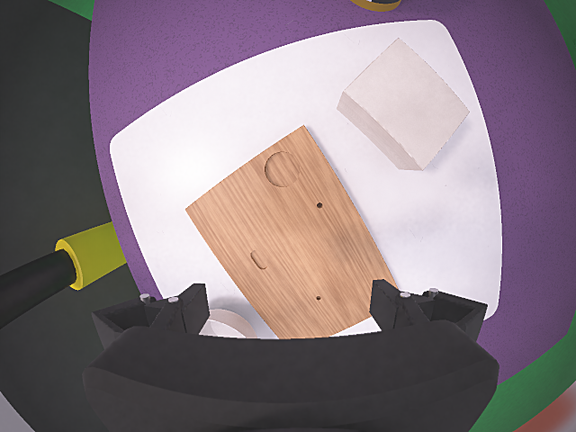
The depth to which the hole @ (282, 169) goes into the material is 4 mm.
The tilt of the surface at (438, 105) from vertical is 90 degrees.
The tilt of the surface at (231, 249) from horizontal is 0 degrees.
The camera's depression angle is 77 degrees.
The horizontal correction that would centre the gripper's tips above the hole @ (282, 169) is 67 mm.
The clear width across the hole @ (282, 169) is 31 mm.
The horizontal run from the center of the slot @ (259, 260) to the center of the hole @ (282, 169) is 89 mm.
